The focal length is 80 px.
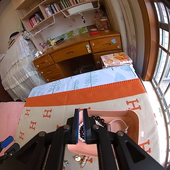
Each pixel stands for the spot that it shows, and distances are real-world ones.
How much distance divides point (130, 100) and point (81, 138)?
0.209 m

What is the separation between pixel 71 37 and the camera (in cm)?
116.8

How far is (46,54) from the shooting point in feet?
2.885

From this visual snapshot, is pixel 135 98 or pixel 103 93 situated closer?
pixel 135 98

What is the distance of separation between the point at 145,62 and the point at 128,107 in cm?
60.8

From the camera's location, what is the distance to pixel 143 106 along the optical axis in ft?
0.691

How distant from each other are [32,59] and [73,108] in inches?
47.79

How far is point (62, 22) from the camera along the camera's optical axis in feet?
3.218

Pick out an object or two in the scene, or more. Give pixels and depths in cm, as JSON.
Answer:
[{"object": "gold brooch", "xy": [77, 158], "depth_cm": 16.0}]

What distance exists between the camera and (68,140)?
0.064 metres

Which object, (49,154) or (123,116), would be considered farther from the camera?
(123,116)

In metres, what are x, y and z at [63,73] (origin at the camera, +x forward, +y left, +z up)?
(1.128, 0.315, 0.173)

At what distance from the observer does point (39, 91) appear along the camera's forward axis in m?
0.455

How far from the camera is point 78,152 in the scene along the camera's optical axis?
15.2cm

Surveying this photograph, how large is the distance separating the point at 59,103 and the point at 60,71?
833 millimetres

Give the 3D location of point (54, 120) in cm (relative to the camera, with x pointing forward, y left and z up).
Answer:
(28.3, 12.3, -14.1)

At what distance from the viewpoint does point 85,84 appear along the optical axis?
0.369 meters

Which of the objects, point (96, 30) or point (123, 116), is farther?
point (96, 30)
